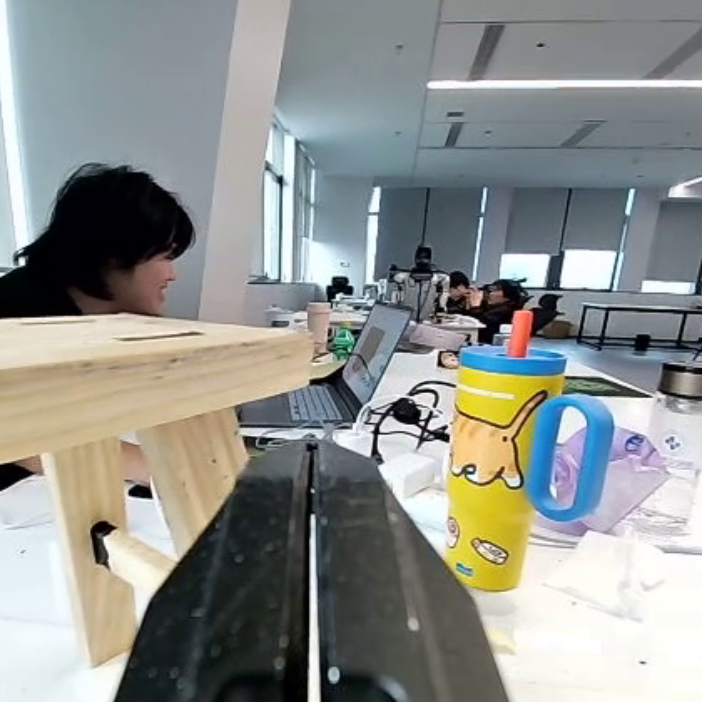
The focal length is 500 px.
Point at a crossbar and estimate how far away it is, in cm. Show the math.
Location: (142, 564)
Edges: (122, 578), (143, 544)
Size in pixels = √((143 − 122)² + (578 − 544)²) = 40 px
Physical size ≈ 2.2 cm
Depth = focal length × physical size ÷ size in pixels = 500 × 2.2 ÷ 40 = 27.5 cm
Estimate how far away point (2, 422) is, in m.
0.12
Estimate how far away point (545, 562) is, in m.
0.50
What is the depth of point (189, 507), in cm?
20.3
